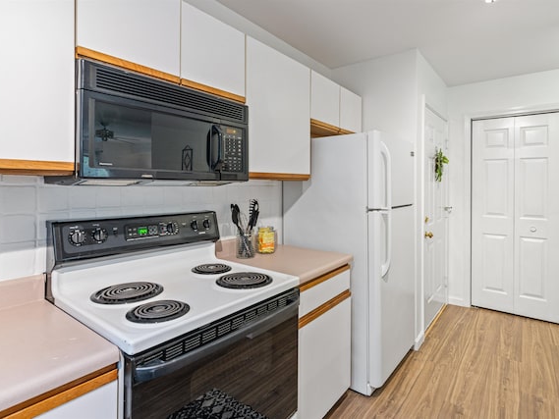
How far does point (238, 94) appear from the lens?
1.70 meters

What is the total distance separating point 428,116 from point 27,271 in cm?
300

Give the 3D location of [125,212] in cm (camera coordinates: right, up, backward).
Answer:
(-70, -1, -159)

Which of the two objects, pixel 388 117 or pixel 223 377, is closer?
pixel 223 377

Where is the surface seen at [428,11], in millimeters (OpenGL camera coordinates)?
(924, 1227, -2085)

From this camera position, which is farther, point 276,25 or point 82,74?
point 276,25

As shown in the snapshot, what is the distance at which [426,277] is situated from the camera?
3034 millimetres

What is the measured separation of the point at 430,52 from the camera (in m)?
2.71

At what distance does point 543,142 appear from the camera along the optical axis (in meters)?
3.21

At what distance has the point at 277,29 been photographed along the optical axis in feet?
7.77

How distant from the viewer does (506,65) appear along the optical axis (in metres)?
2.97

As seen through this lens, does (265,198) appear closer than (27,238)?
No

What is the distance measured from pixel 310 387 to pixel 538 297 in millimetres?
2842

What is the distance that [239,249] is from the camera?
2.05 metres

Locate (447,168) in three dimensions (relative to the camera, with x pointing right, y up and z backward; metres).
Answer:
(1.84, 0.45, -3.68)

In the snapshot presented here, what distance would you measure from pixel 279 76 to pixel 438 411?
2.16 meters

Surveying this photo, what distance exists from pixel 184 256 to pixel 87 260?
0.46 meters

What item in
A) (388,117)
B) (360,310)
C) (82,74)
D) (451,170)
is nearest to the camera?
(82,74)

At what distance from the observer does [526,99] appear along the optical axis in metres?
3.22

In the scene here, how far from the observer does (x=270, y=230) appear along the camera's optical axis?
2197 mm

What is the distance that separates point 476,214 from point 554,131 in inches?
40.4

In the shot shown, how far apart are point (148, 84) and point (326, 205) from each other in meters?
1.30

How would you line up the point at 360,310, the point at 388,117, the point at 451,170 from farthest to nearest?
the point at 451,170, the point at 388,117, the point at 360,310
